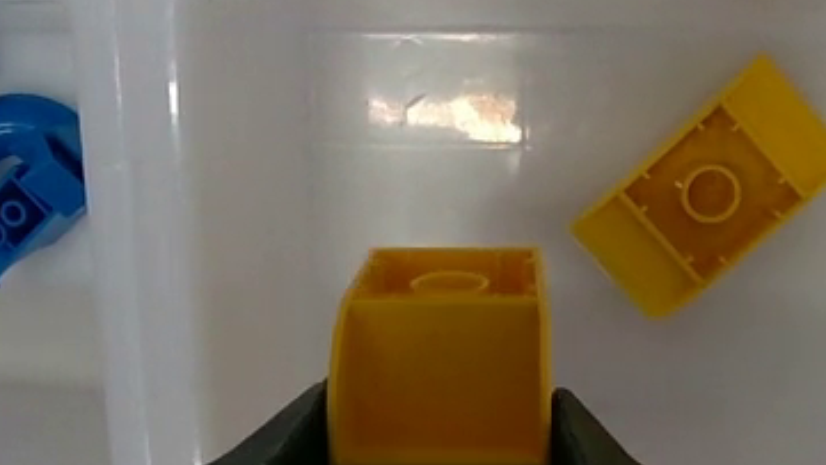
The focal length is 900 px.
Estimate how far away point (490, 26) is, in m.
0.221
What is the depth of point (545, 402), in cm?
13.6
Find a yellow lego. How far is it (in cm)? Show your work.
Location: (440, 353)
Opposite edges: (328, 383), (550, 383)
Size in the image = 550 - 328 = 222 px
True size: about 3.3 cm
Depth = focal length * true size / size in the image = 900 * 3.3 / 222 = 13.4 cm
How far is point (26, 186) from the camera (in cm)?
22.0
